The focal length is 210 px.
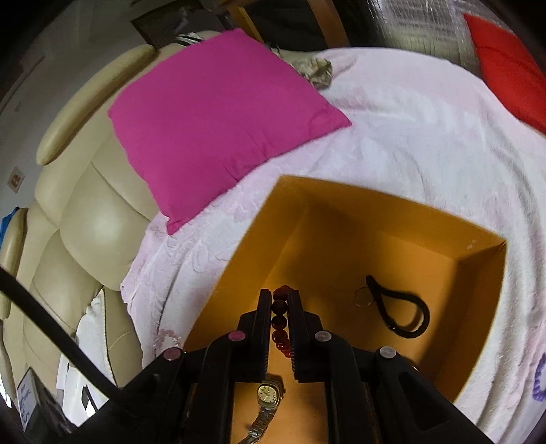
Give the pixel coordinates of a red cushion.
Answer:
(508, 68)

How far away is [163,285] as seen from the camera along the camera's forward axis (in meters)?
0.304

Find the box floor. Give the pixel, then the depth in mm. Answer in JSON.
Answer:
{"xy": [375, 246], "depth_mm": 181}

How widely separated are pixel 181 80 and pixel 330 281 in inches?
16.04

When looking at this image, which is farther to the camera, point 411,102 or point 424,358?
point 411,102

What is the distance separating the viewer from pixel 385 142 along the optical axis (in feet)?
0.829

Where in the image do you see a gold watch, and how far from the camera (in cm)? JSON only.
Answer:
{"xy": [269, 392], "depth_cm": 15.1}

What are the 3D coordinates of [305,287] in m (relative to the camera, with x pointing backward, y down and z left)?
(-0.197, 0.044, -0.028)

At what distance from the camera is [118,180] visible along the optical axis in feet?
1.160

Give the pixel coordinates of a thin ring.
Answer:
[363, 296]

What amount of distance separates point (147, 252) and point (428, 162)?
507 millimetres

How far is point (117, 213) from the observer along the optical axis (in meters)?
0.362

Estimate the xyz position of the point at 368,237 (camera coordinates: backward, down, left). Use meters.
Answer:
(-0.188, -0.003, -0.088)

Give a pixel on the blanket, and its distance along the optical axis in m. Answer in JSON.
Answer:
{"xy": [409, 136], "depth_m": 0.248}

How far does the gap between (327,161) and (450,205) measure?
0.179m

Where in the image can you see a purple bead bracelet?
(539, 379)

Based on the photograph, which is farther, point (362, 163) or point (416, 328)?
point (362, 163)

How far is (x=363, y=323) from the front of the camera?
15.4 centimetres

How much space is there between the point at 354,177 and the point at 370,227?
89mm

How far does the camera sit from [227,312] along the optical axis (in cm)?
19.4

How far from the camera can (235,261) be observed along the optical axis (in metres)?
0.182

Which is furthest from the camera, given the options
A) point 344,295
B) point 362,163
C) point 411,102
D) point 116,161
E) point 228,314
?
point 116,161

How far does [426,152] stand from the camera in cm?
21.7
